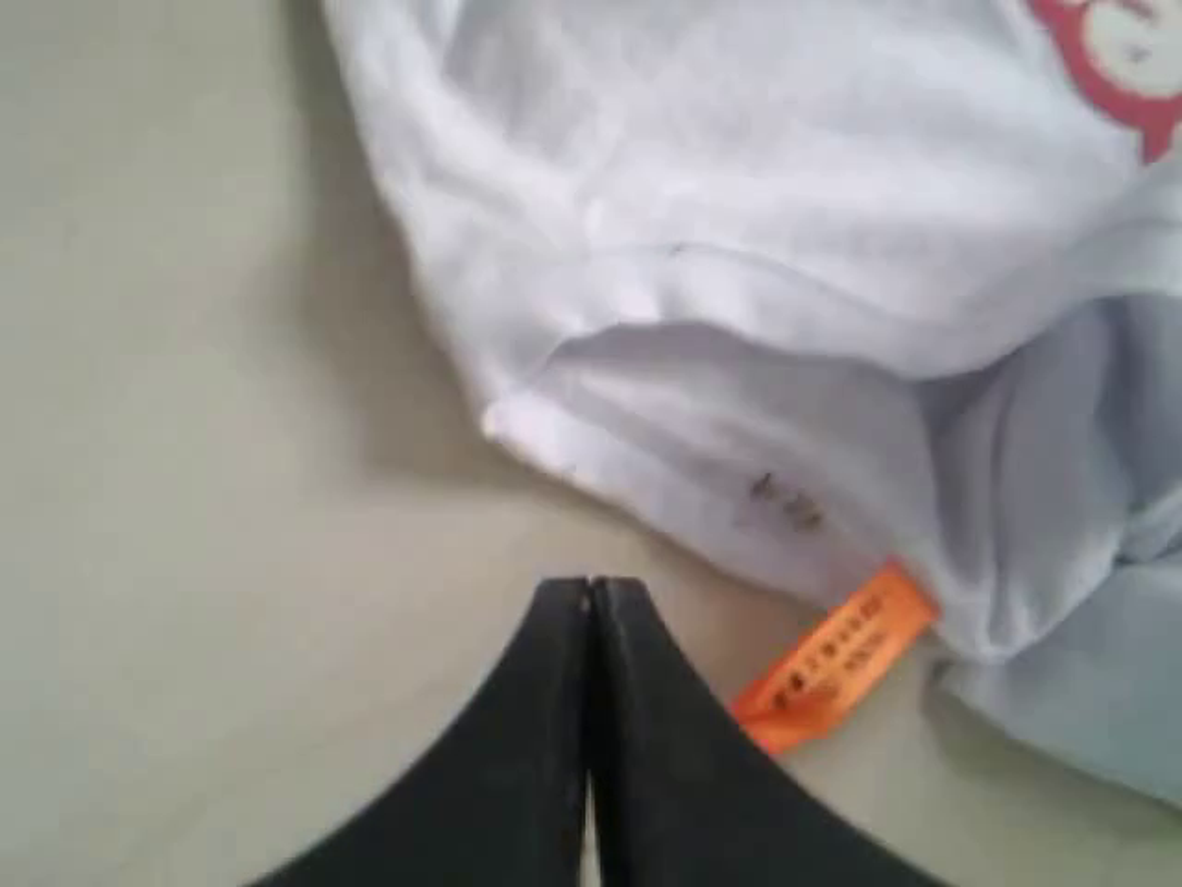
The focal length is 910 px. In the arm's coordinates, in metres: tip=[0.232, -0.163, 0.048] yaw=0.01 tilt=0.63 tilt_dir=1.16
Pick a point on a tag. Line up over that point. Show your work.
Tag: pixel (835, 662)
Spot straight below the gripper: (495, 626)
Offset right in the picture: about 0.055 m
Offset up in the picture: about -0.005 m
Picture right, in the arm's axes = (cos(yaw), sin(yaw)) = (cos(0.01), sin(0.01)) = (1.000, 0.010)
Picture up, in the arm's axes = (-sin(yaw), cos(yaw)) = (-0.010, 1.000)
Move = offset right * picture right + offset up * picture up = 0.055 * (1.000, 0.010) + (-0.005) * (-0.010, 1.000) = (0.055, -0.004) m
Target = tip + move = (0.232, -0.163) + (0.055, -0.004) = (0.287, -0.167) m
Distance to move = sqrt(0.055^2 + (-0.004)^2) = 0.055 m
Lined up before the move (within 0.02 m)? 0.055 >= 0.02, so no
